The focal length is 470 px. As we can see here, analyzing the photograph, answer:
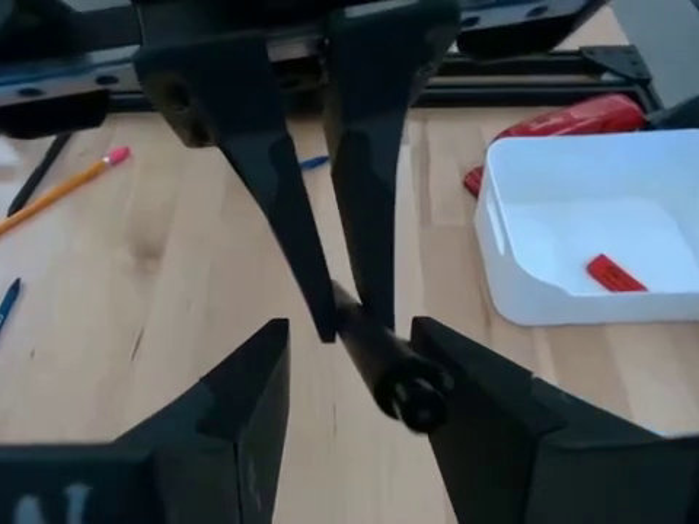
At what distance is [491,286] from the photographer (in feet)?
1.321

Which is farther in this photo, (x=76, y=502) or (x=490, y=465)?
(x=490, y=465)

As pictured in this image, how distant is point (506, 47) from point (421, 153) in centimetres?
34.2

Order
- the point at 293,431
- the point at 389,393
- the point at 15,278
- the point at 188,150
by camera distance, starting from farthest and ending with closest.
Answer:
the point at 188,150, the point at 15,278, the point at 293,431, the point at 389,393

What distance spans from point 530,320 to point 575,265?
0.077 meters

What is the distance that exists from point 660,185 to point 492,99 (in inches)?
7.43

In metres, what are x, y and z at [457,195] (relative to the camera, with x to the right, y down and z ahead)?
(0.105, -0.065, 0.469)

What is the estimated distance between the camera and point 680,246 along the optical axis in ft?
1.419

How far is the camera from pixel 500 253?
14.49 inches

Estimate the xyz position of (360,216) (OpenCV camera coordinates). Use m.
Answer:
(0.002, -0.011, 0.118)

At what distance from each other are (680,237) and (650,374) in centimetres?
14.1

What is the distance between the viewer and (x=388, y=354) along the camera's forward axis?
7.8 centimetres

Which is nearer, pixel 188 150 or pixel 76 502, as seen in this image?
pixel 76 502

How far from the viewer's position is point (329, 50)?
0.358 feet

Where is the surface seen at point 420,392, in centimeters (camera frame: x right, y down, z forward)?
(1.0, 1.9, 7.0)

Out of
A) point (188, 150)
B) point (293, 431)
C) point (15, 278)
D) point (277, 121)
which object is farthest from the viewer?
point (188, 150)

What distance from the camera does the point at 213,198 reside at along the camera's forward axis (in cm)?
46.7

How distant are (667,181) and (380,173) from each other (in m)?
0.421

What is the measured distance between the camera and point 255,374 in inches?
2.97

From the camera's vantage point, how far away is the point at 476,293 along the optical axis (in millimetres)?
411

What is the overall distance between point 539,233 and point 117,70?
0.398 meters

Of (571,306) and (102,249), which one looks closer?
(571,306)

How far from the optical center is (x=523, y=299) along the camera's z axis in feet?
1.181
